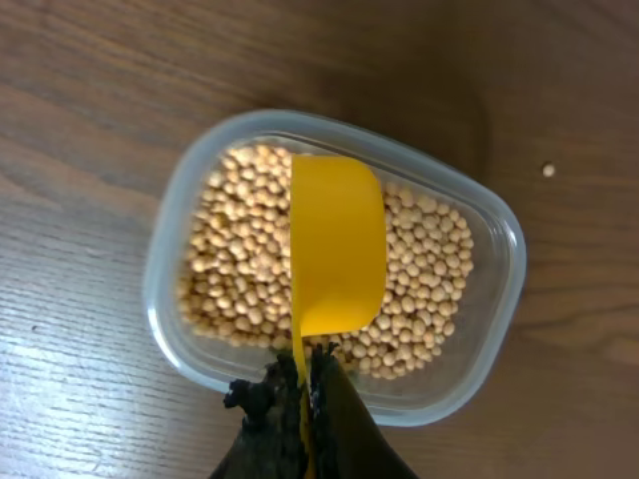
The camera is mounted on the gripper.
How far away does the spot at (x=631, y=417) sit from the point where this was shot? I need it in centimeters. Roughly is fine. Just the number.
35
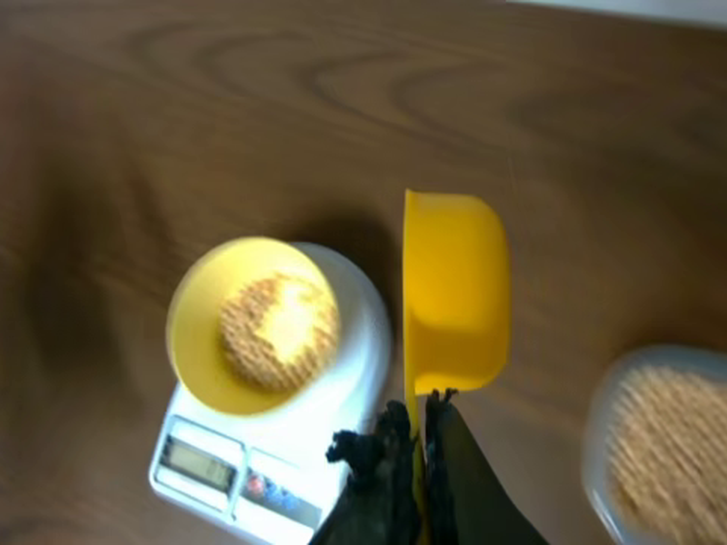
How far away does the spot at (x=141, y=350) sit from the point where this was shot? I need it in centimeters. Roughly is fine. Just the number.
45
